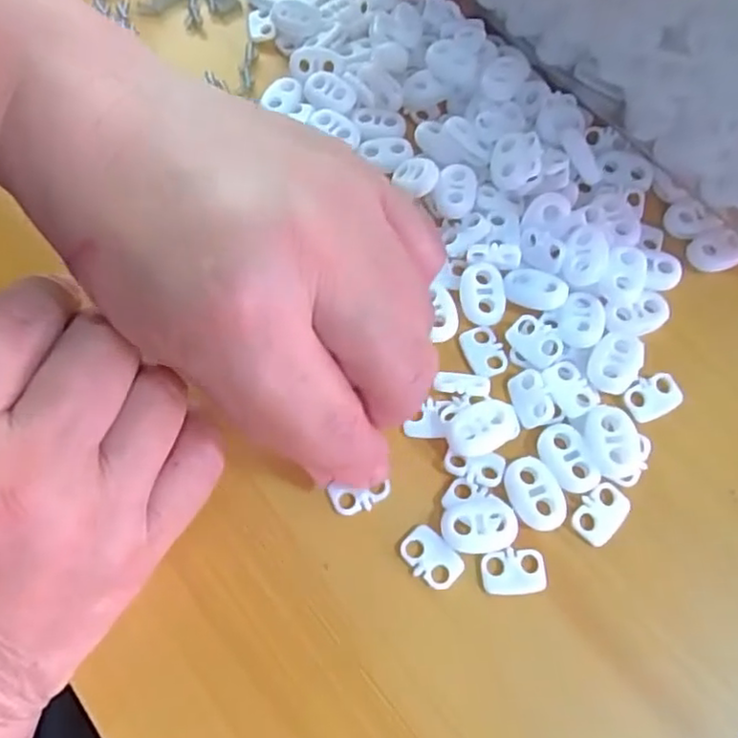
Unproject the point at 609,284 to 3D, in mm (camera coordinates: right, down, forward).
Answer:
(80, -28, 214)

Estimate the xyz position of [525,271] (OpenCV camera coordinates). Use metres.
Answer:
(0.054, -0.034, 0.224)

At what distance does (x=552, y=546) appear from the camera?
19.1 cm

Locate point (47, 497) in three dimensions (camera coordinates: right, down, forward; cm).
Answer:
(-7.4, 3.0, 14.9)

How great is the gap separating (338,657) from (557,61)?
226mm

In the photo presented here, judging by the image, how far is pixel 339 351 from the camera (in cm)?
15.0

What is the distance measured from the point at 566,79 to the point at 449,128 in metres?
0.05

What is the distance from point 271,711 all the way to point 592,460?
0.12 m

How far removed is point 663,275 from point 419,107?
11.4cm

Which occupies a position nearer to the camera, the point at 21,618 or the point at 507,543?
the point at 21,618

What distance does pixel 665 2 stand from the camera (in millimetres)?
194

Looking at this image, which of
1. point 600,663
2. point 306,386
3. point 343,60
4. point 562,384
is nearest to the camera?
point 306,386

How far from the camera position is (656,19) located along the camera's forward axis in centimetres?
20.0

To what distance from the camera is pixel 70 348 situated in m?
0.16

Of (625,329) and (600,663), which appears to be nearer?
(600,663)

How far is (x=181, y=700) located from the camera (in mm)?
178

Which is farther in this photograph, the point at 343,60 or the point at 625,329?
the point at 343,60

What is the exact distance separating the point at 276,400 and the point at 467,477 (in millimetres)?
77

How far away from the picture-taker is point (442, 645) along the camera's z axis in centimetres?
18.3

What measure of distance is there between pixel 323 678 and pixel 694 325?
0.552ft

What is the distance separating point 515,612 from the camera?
7.30 inches

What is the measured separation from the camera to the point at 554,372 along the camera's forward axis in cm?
20.8

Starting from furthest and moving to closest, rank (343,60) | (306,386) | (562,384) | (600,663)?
(343,60) > (562,384) > (600,663) > (306,386)
